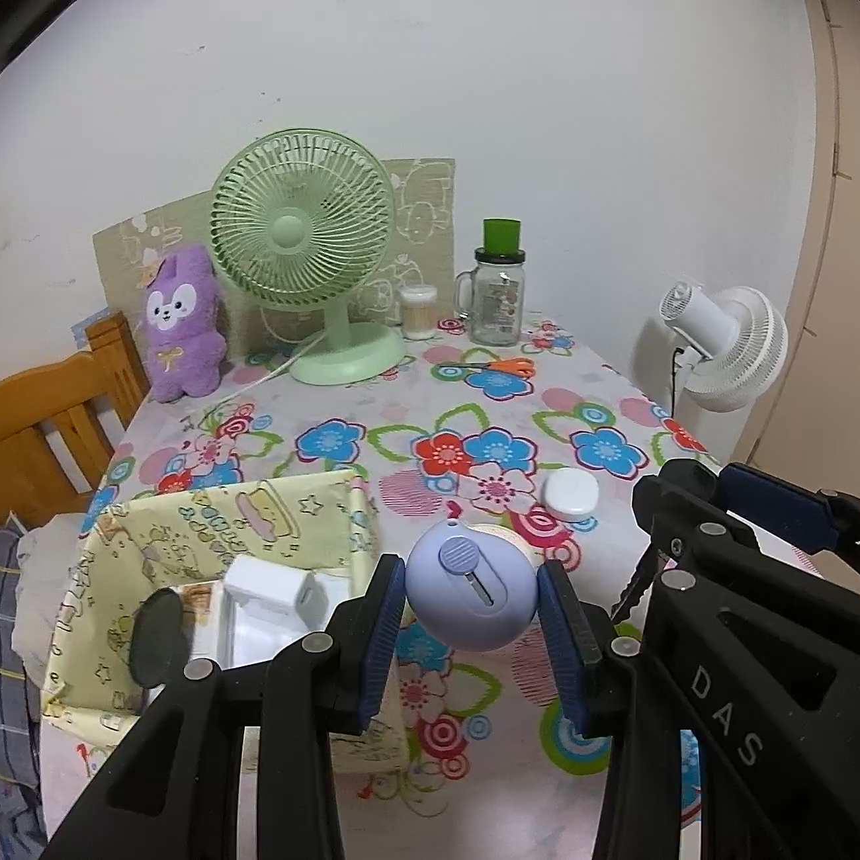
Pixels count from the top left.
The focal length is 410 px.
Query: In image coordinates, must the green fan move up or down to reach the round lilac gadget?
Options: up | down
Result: down
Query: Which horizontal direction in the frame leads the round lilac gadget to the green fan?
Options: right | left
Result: left
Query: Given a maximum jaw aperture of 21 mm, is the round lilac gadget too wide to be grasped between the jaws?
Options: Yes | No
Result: Yes
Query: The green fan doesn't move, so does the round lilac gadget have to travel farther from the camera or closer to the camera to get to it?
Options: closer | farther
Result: farther
